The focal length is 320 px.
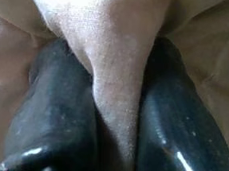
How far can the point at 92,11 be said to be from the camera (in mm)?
56

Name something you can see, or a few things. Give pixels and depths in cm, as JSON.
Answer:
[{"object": "fabric", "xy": [116, 49], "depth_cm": 5.7}]

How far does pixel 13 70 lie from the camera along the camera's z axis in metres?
0.085

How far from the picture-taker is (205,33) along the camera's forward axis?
9.5cm

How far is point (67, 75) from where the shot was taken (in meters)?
0.062

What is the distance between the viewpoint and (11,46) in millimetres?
82

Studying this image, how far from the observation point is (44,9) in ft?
0.207

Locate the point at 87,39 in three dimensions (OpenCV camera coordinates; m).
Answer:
(-0.005, -0.008, 0.058)

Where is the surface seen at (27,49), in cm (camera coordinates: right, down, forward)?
(-2.3, -0.9, 8.3)

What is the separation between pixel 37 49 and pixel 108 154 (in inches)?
1.49

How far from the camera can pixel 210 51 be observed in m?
0.105

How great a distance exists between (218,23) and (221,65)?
0.069 ft

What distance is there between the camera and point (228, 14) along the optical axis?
0.303 ft

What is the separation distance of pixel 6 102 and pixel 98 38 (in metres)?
0.042
